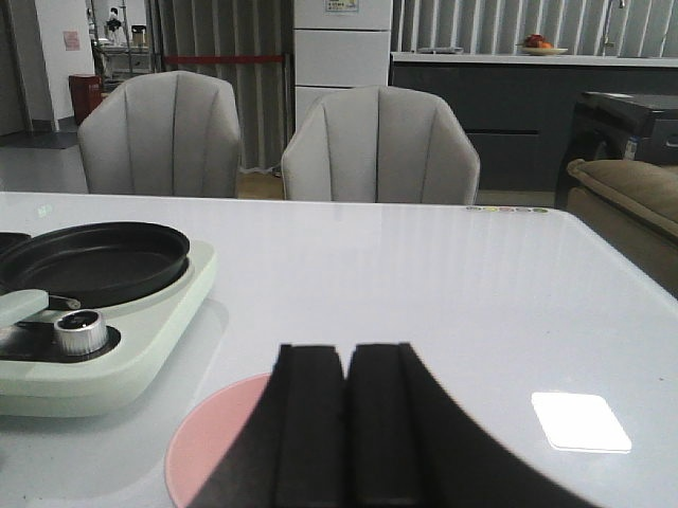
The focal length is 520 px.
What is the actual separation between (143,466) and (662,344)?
1.578ft

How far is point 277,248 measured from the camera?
0.727 meters

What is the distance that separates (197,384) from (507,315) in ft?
1.070

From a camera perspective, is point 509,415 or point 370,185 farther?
point 370,185

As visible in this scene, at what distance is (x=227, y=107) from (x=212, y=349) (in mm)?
1198

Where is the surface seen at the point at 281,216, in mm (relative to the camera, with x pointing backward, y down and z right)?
(-860, -42, -90)

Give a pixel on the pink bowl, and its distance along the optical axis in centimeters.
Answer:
(213,445), 32.2 centimeters

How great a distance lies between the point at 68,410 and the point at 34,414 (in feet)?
0.085

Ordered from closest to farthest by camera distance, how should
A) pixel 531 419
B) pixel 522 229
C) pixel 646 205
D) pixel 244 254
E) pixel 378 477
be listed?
1. pixel 378 477
2. pixel 531 419
3. pixel 244 254
4. pixel 522 229
5. pixel 646 205

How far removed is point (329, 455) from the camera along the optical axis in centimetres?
7.9

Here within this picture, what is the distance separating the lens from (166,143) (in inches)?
64.83

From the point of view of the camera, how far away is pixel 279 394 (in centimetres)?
9.5

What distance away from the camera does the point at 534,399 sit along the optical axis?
431 millimetres

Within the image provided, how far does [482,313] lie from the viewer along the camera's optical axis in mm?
564

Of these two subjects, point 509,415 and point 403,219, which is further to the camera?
point 403,219

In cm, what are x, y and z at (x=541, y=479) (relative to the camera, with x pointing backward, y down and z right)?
(-7.1, 3.2, 2.8)

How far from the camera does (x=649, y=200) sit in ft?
4.346

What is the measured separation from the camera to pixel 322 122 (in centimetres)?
132.2
